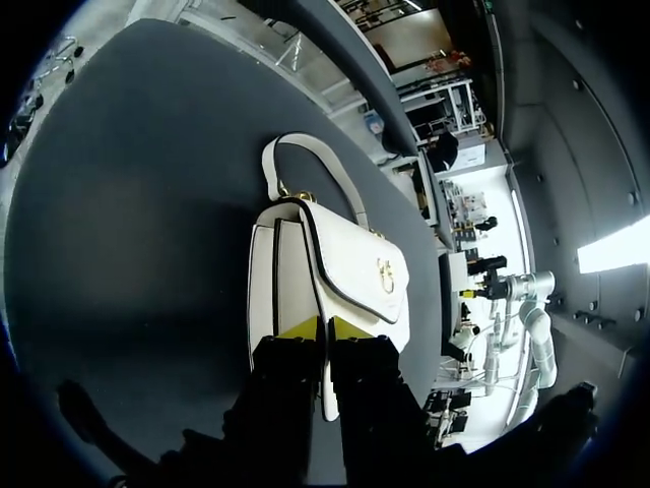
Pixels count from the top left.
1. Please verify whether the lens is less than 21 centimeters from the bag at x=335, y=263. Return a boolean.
True
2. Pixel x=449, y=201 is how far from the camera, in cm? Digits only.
425
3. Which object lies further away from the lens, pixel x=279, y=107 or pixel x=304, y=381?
pixel x=279, y=107
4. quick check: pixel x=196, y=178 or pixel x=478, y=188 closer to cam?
pixel x=196, y=178
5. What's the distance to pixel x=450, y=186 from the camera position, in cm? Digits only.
431
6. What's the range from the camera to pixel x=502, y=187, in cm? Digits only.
355
